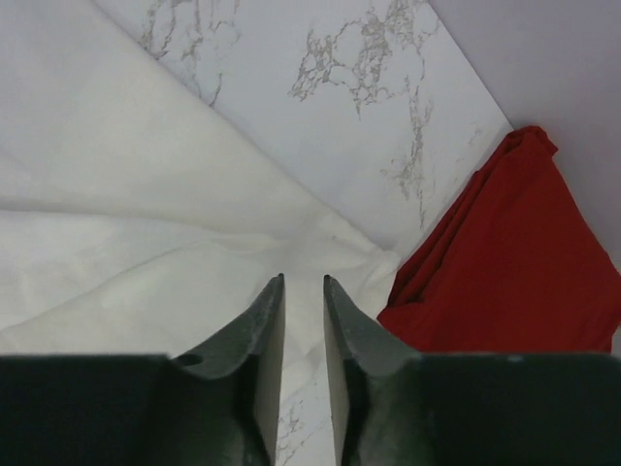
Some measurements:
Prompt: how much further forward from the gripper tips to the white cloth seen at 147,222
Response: around 0.070 m

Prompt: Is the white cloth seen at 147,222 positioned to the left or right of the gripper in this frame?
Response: left

